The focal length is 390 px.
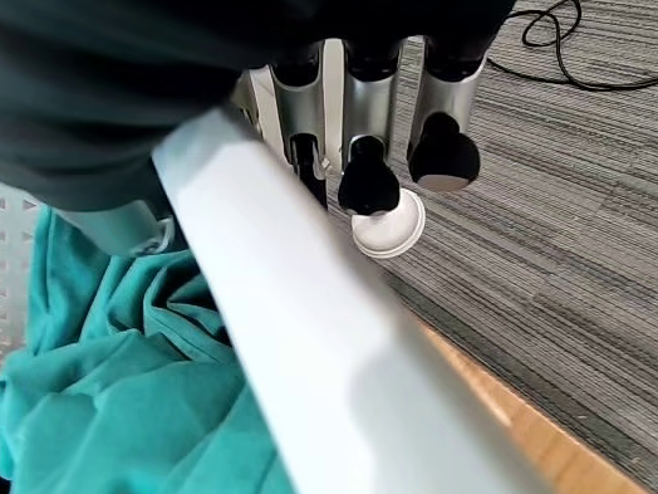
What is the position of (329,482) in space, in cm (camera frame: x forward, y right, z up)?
(5.3, 0.0, -3.2)

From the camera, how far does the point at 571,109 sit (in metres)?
0.652

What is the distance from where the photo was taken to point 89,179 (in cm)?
7.0

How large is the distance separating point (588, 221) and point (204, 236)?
63.2 centimetres

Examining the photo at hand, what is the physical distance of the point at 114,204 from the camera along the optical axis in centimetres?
7.9

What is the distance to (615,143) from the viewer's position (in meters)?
0.598

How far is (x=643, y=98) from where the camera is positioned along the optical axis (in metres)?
0.610

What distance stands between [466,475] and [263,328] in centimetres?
3.5

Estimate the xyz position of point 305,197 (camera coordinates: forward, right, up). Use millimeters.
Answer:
(73, -4, 9)

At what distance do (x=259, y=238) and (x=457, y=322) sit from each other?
571 millimetres

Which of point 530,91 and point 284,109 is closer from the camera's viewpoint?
point 284,109

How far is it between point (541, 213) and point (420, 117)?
22.18 inches

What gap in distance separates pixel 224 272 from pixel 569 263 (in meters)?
0.602

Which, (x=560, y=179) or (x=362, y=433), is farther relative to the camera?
(x=560, y=179)

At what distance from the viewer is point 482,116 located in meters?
0.723

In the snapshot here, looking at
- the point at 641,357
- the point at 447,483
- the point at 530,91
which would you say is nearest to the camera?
the point at 447,483

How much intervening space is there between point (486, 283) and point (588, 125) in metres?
0.302

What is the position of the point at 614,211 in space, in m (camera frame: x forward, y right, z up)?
(0.560, 0.401, 0.049)

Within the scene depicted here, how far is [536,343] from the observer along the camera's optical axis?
0.534 m

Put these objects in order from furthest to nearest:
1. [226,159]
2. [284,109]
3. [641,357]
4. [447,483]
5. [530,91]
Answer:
[530,91] → [641,357] → [284,109] → [226,159] → [447,483]

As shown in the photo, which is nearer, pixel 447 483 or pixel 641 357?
pixel 447 483

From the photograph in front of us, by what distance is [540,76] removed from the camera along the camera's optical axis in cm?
70.9

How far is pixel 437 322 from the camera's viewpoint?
603mm
